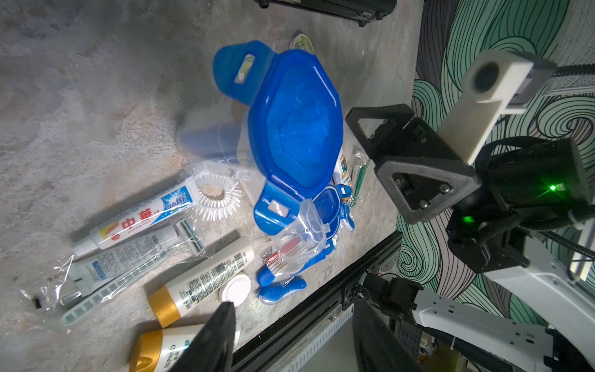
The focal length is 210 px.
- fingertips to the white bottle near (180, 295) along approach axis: 0.094 m.
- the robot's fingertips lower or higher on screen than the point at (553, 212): Lower.
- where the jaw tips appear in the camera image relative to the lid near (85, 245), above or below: Below.
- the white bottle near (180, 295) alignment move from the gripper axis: 0.123 m to the left; 0.112 m down.
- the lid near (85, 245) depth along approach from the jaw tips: 0.077 m.
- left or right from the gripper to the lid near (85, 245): Left.
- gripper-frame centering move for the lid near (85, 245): 0.178 m to the left; 0.032 m down.
